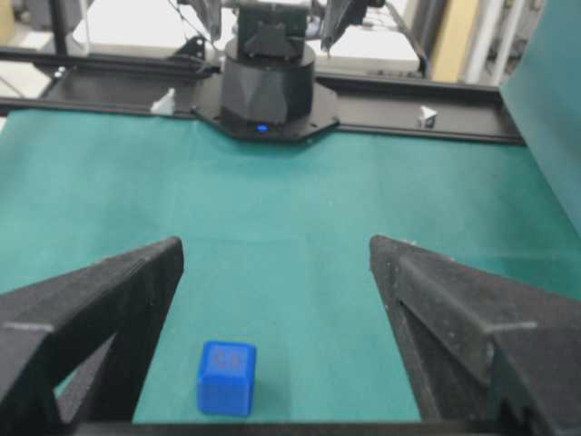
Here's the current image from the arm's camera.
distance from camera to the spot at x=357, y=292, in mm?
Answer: 542 mm
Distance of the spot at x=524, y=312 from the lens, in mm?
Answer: 94 mm
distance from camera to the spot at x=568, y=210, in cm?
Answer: 64.1 cm
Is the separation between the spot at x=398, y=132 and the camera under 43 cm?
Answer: no
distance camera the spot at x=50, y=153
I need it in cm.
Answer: 68.3 cm
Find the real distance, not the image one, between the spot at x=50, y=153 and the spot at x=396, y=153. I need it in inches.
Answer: 16.4 in
